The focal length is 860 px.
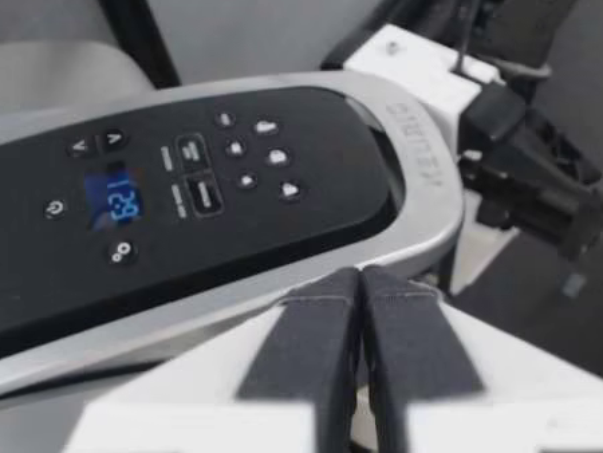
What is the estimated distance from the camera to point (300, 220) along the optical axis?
0.953 ft

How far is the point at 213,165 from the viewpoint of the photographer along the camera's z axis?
12.07 inches

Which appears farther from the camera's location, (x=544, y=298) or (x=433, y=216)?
(x=544, y=298)

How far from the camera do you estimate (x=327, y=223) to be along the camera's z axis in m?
0.290

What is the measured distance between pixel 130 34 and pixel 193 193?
24.9 cm

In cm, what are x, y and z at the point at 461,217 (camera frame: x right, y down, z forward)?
(5.7, -0.3, 30.2)

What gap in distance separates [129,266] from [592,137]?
453mm

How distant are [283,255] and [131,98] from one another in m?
0.096

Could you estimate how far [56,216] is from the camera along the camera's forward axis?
0.970ft

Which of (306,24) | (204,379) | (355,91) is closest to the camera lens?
(204,379)

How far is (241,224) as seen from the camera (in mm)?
290

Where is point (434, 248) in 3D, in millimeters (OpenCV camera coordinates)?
(46, 8, 295)

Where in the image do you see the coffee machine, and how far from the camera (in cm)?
[182,200], 29.7 cm

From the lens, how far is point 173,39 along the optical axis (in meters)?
0.553

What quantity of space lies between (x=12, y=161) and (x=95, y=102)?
0.058m

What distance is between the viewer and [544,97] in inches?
26.02

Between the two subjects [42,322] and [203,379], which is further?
[42,322]

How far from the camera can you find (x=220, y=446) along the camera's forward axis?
62 mm
